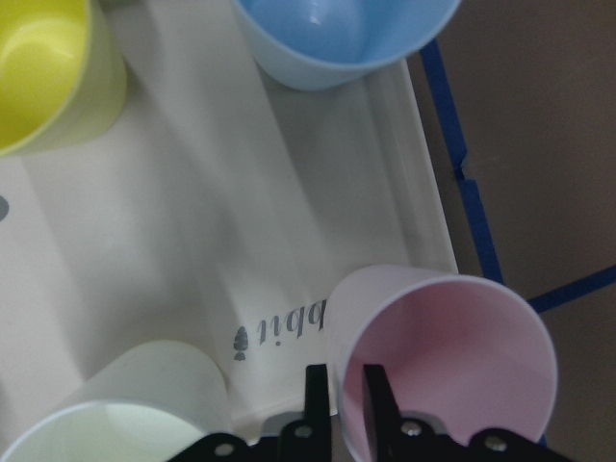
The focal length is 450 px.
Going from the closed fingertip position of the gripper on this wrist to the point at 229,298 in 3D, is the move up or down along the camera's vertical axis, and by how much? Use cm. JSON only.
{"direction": "up", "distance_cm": 2.5}

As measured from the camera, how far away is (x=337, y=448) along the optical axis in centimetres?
24.0

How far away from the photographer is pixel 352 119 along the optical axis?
0.708 ft

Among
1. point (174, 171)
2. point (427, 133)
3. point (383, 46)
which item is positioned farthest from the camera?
point (427, 133)

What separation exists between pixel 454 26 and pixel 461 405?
0.589 ft

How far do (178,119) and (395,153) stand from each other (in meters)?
0.105

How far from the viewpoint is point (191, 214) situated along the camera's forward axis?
0.210m

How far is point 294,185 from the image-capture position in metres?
0.216

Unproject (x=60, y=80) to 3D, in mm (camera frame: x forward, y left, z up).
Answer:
(193, 110, 65)

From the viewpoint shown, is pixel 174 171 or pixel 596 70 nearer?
pixel 174 171

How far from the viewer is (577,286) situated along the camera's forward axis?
25.1 centimetres

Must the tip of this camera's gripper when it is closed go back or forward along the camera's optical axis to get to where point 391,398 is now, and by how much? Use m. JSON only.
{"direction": "back", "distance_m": 0.028}

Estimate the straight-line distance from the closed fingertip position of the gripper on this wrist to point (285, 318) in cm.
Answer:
6.9

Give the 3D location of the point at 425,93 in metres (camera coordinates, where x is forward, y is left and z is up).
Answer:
(0.224, -0.057, 0.069)

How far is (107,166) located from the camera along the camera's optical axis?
7.92 inches

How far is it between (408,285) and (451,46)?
132 mm

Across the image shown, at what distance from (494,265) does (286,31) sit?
0.525 feet

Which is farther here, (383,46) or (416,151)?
(416,151)

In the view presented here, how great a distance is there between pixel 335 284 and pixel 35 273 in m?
0.140

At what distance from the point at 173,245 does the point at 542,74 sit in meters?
0.207

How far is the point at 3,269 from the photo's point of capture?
200mm

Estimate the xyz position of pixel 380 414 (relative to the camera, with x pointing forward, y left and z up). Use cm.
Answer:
(12.5, -1.9, -5.2)

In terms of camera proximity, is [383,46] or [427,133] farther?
[427,133]

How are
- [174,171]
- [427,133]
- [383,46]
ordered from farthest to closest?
[427,133]
[174,171]
[383,46]

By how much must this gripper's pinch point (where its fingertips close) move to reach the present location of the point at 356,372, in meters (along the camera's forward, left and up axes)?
(0.048, -0.009, -0.008)

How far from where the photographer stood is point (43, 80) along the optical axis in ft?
0.629

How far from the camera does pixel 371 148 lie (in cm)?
21.9
